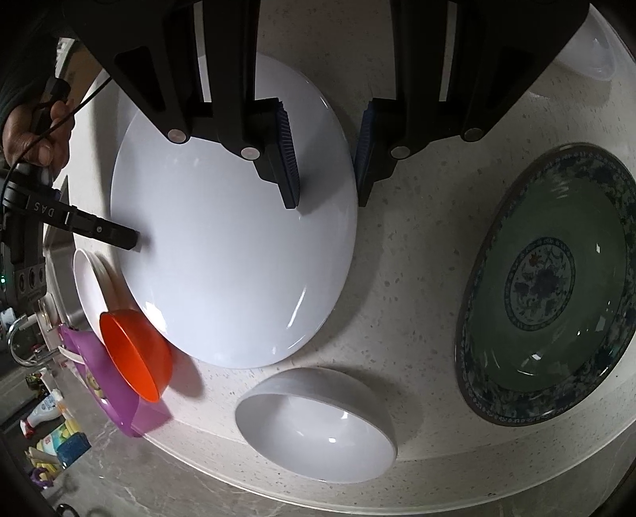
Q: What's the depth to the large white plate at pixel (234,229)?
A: 0.141 m
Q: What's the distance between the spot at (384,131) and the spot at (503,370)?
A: 0.148 m
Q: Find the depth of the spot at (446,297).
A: 0.117 m
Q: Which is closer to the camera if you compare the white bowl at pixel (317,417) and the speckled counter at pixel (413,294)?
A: The speckled counter
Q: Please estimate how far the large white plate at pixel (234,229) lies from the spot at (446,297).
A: 0.128 m
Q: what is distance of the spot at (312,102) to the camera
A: 0.098 m
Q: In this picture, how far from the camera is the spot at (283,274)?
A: 0.135 m
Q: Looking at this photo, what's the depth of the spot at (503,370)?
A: 0.110 m
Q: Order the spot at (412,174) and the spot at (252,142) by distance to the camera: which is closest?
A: The spot at (252,142)
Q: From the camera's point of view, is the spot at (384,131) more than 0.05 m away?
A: Yes
